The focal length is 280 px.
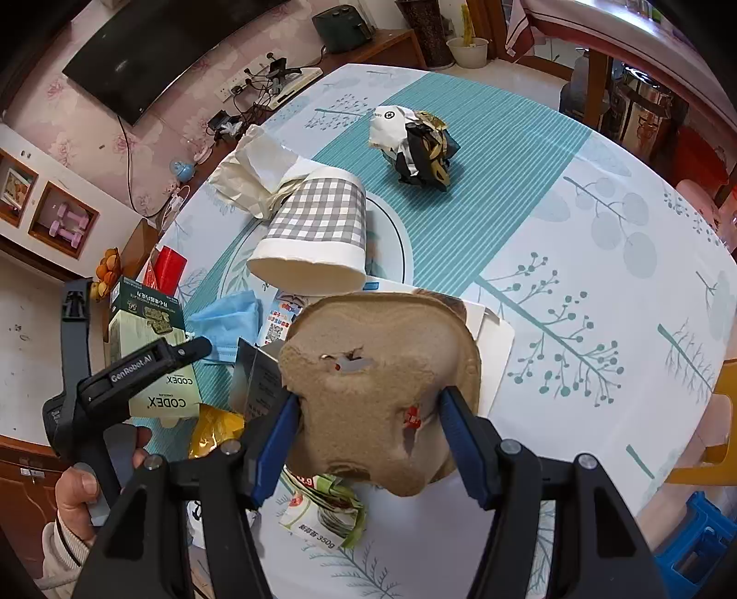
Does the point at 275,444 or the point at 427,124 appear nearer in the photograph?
the point at 275,444

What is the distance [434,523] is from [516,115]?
353 mm

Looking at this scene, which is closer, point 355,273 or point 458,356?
point 458,356

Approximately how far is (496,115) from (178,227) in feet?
1.51

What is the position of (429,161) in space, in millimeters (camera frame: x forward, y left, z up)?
(172, -42, 109)

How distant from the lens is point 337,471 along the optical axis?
100 millimetres

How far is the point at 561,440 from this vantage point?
12.7cm

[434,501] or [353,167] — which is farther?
[353,167]

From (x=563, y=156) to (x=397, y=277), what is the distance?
18.8cm

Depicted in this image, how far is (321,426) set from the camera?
0.327 ft

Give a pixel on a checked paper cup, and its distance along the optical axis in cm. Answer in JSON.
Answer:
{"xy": [317, 230], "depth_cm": 16.9}

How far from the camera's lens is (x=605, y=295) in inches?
5.41

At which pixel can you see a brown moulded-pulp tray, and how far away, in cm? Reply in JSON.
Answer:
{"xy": [382, 382], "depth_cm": 9.6}

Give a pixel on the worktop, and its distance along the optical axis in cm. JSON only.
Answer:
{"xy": [598, 240], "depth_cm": 14.7}

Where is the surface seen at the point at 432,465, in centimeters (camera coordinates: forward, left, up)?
(10.4, -2.6, -6.2)

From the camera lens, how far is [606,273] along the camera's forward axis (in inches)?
5.50

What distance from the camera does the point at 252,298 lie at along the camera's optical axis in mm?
227

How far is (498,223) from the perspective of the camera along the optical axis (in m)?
0.18

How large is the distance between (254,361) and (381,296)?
0.10m

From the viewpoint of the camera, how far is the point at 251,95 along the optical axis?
1.04 metres
